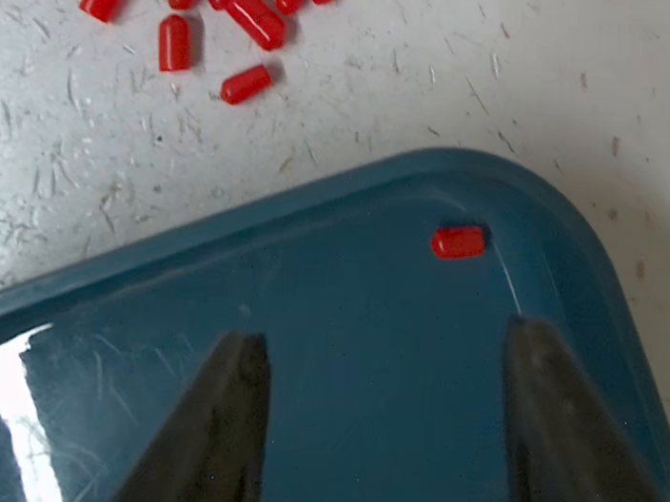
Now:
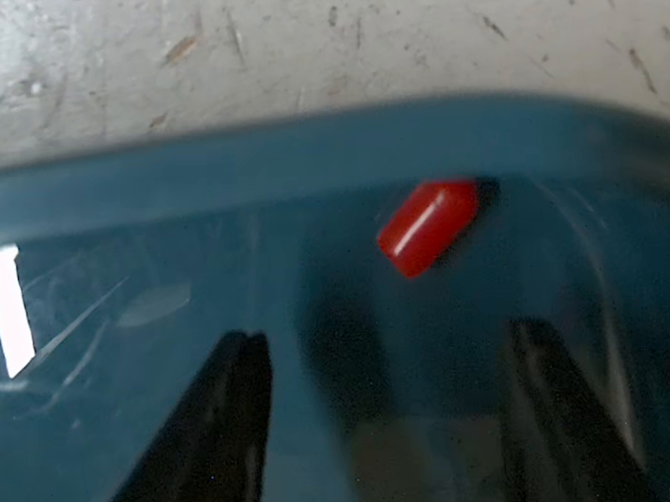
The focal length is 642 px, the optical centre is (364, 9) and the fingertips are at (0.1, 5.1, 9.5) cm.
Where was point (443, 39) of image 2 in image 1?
[410, 141]
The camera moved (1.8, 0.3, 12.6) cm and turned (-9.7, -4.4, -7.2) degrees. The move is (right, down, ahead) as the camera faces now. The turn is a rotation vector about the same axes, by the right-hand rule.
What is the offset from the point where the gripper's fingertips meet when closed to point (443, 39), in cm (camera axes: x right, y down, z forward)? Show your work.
Same point in image 1: (410, 141)
Lens distortion: small
Without the rotation = (410, 141) rotated by (9.7, 4.4, 7.2) degrees = (448, 39)
Disparity in x = 448 - 443 = 5 px, too small to triangulate
Depth by eye ~ 11.4 cm
Right of the camera = (x - centre x) * depth / focal length = (443 - 364) * 11.4 / 642 = 1.4 cm
Down from the camera = (y - centre y) * depth / focal length = (39 - 9) * 11.4 / 642 = 0.5 cm
Offset = (right, down, depth) - fingertips = (1.4, 0.5, 11.4) - (0.1, 5.1, 9.5) = (1.3, -4.6, 1.9) cm
Is that point where the fingertips would close? no
